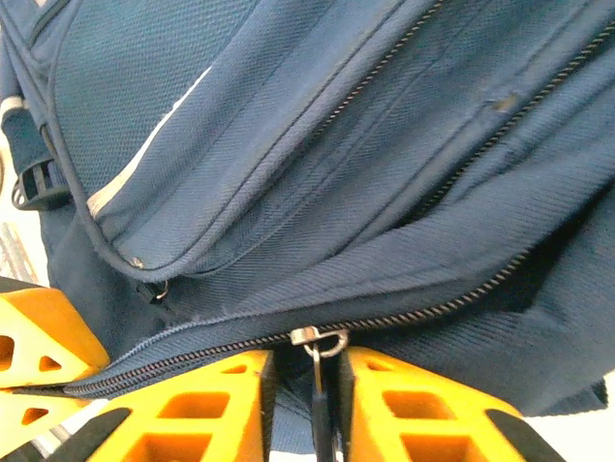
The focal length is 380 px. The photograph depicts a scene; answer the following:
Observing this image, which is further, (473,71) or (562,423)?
(562,423)

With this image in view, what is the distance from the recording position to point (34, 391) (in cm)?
11.1

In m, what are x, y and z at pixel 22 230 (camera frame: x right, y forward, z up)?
(-0.265, 0.350, 0.001)

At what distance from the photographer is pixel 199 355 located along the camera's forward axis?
92 millimetres

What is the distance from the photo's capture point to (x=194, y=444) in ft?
0.194

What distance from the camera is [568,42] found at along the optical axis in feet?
0.250

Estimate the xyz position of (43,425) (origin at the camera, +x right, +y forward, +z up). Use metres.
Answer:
(-0.078, 0.111, -0.057)

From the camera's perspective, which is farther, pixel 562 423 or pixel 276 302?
pixel 562 423

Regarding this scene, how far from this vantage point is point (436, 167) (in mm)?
83

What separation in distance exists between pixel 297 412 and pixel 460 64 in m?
0.090

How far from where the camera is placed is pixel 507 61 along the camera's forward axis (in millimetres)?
81

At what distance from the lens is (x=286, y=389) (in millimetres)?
90

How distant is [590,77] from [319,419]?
3.51 inches

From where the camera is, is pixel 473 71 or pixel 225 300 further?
pixel 225 300

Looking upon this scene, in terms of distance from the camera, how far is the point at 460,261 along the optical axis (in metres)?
0.078

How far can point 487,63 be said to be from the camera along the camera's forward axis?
3.25 inches

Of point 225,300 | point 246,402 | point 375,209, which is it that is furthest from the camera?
point 225,300

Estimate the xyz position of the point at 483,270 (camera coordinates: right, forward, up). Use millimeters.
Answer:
(35, 76, -8)

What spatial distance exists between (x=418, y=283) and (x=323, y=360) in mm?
28

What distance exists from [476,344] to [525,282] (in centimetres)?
1.8

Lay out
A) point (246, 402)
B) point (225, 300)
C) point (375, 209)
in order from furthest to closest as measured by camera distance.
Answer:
point (225, 300)
point (375, 209)
point (246, 402)

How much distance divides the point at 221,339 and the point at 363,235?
41mm
